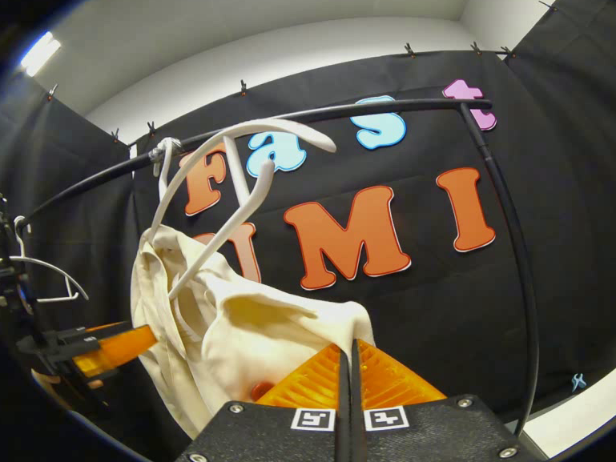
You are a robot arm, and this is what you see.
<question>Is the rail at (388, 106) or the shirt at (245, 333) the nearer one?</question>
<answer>It looks like the shirt is nearer.</answer>
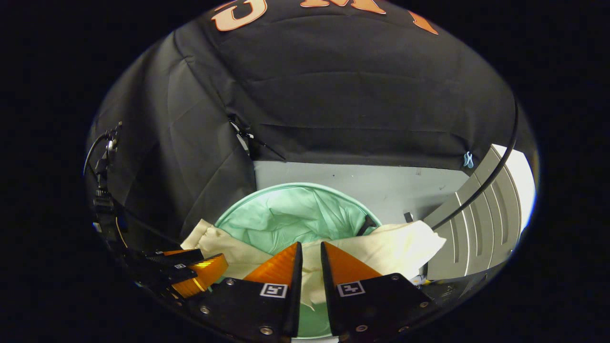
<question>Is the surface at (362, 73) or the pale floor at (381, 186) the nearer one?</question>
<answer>It looks like the surface at (362, 73) is nearer.</answer>
